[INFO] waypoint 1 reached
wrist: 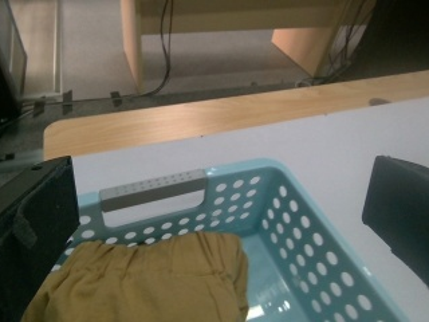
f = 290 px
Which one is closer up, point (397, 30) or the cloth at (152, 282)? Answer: the cloth at (152, 282)
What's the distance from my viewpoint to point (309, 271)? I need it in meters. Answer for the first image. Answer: 0.227m
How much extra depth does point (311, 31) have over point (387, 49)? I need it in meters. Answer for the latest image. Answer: 0.548m
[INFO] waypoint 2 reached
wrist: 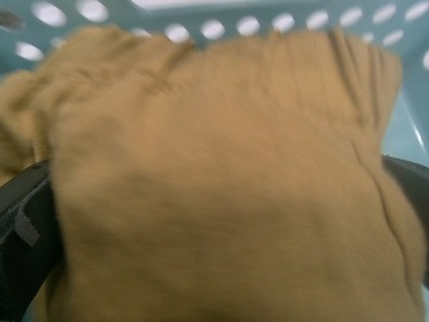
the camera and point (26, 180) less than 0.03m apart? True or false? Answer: false
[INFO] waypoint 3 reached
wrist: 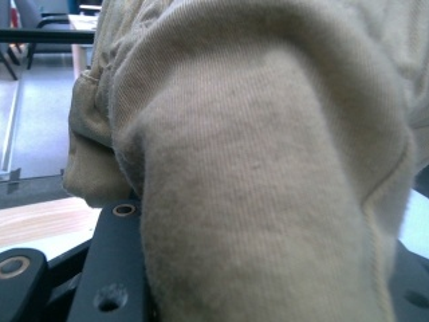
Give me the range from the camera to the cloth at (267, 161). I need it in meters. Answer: 0.055m
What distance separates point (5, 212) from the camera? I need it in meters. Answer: 0.418m
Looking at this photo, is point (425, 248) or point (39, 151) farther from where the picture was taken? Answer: point (39, 151)
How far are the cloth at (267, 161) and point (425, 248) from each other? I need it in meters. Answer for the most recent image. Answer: 0.532m
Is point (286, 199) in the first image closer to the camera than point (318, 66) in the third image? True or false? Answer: false
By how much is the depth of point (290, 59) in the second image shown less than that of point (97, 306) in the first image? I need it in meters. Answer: 0.042m
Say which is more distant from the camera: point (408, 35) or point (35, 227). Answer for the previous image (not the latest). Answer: point (408, 35)
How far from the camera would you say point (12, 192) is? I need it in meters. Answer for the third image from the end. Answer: 0.062m
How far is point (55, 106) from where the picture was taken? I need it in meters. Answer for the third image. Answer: 2.295m
